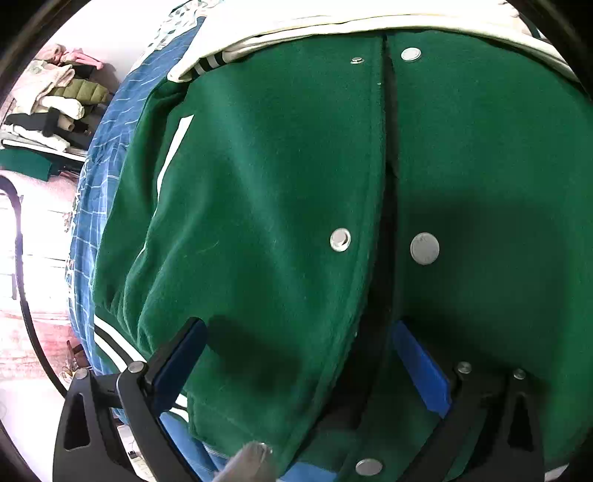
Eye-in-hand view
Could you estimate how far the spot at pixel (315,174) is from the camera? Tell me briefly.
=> Depth: 9.7 centimetres.
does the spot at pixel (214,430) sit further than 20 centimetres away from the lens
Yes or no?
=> no
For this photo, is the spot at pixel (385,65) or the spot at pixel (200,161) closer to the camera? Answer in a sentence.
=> The nearer one is the spot at pixel (385,65).
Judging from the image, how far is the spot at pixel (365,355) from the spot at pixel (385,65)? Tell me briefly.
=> Roughly 15.2 centimetres.
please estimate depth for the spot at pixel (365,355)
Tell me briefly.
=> Roughly 9.0 centimetres.
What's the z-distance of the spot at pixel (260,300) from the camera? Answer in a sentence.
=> That's 10.2 centimetres.
